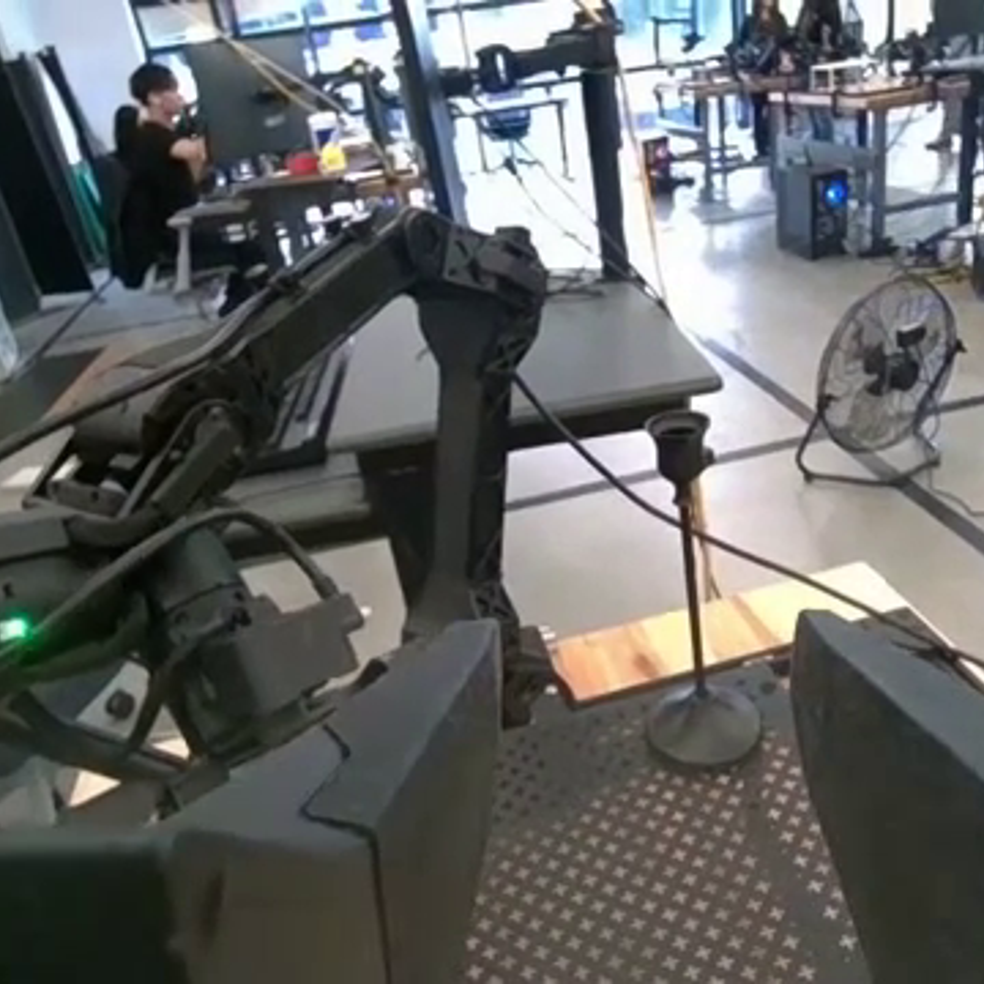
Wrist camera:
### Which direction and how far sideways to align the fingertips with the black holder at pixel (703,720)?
Right: 6.7 cm.

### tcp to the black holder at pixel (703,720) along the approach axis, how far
34.3 cm.

